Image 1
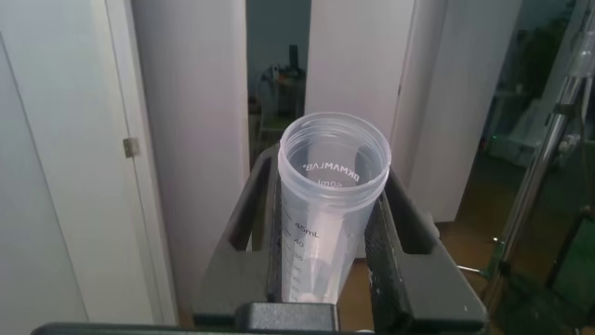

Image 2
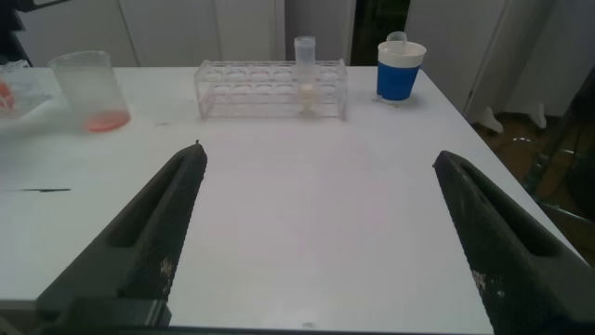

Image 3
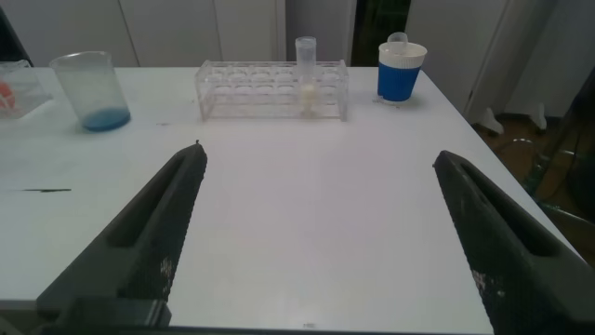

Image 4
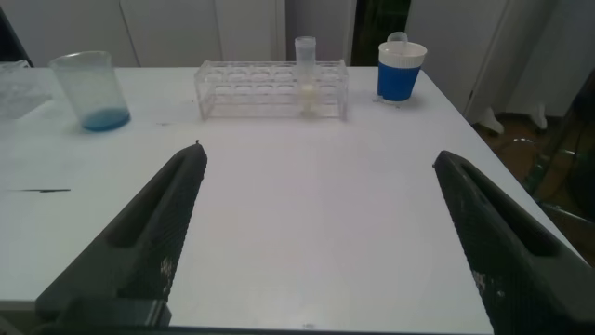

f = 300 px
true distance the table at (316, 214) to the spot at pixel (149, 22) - 135.5 cm.
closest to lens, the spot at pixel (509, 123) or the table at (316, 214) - The table at (316, 214).
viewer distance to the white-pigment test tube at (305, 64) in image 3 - 46.8 cm.
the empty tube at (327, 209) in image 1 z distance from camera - 9.5 cm.
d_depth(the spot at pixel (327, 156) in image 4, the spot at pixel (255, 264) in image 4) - 13.0 cm.
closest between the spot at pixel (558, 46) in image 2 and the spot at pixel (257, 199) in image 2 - The spot at pixel (257, 199) in image 2.
